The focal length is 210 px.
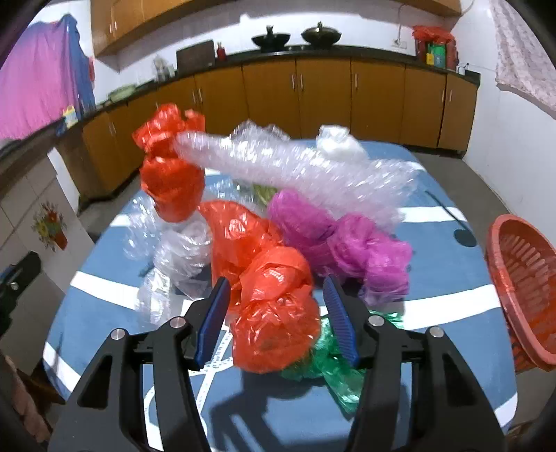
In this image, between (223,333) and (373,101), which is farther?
(373,101)

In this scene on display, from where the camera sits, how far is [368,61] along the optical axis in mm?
1028

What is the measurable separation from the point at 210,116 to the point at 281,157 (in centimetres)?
164.1

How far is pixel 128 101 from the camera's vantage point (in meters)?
1.321

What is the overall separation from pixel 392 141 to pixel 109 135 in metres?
2.297

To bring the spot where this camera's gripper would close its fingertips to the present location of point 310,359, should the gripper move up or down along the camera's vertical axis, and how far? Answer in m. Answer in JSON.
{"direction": "down", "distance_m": 0.041}

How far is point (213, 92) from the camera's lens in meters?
1.311

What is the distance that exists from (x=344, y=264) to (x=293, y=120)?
1.515m

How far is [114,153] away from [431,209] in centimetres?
202.6

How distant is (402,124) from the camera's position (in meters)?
1.293

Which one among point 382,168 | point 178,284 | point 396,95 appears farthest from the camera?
point 396,95

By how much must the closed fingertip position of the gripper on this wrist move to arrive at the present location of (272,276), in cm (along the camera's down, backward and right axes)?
(-1.0, 1.6, -0.4)

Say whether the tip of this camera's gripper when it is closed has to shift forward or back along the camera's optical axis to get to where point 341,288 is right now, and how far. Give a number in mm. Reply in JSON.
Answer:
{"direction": "back", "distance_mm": 31}

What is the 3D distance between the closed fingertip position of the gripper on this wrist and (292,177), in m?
0.069

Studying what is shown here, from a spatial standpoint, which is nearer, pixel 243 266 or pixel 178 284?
pixel 243 266

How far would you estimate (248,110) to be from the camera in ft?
4.612

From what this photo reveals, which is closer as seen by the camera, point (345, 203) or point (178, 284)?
point (345, 203)

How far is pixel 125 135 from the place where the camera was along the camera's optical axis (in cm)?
141.8

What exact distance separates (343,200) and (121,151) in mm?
2001

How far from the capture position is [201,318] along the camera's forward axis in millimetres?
78

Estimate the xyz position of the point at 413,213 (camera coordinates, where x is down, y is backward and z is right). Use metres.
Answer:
(-0.018, -0.232, 0.169)

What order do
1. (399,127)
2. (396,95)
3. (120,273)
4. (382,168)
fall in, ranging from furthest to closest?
(399,127) → (396,95) → (120,273) → (382,168)

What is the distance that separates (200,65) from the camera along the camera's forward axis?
151.5 cm

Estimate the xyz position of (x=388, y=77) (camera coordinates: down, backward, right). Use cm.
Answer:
(-103.8, -107.1, 76.2)

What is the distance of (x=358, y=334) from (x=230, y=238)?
98mm

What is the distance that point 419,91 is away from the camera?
1.072 m

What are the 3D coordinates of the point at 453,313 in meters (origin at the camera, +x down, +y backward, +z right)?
(0.076, -0.132, 0.155)
